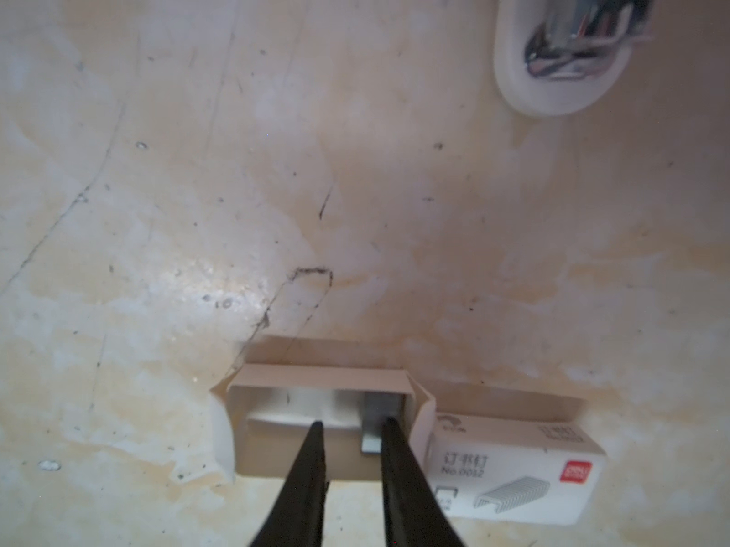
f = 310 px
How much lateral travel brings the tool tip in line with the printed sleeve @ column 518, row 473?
5.3 cm to the right, roughly.
